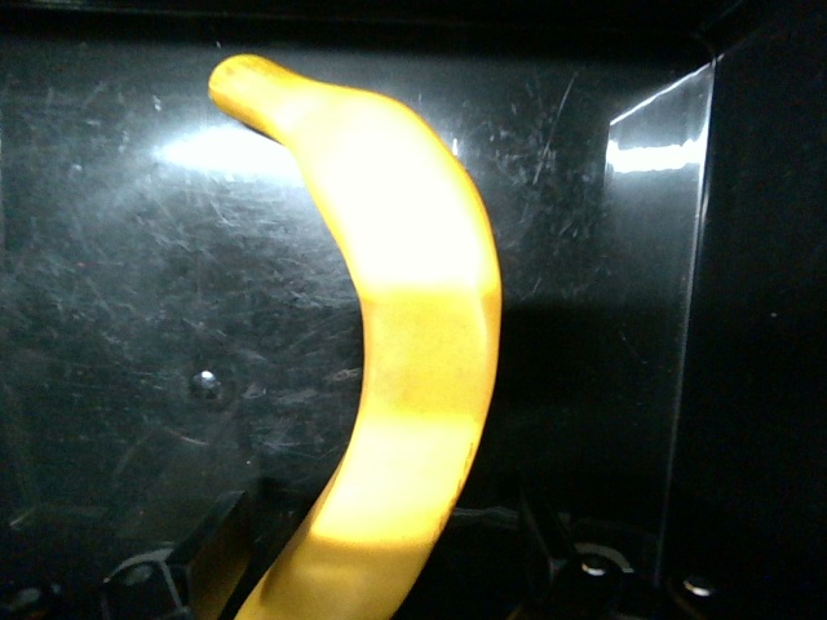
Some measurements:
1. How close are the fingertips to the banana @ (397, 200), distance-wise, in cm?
Something like 10.0 centimeters.
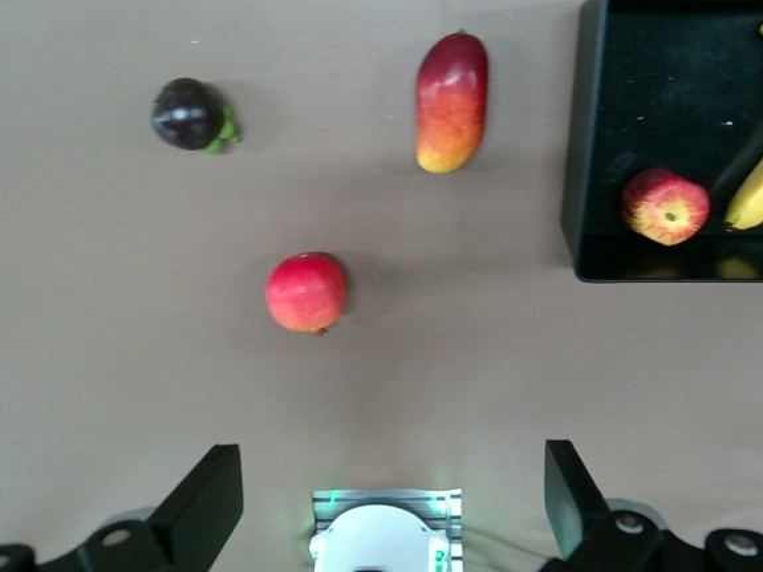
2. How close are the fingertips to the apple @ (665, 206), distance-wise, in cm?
Something like 38.2 centimeters.
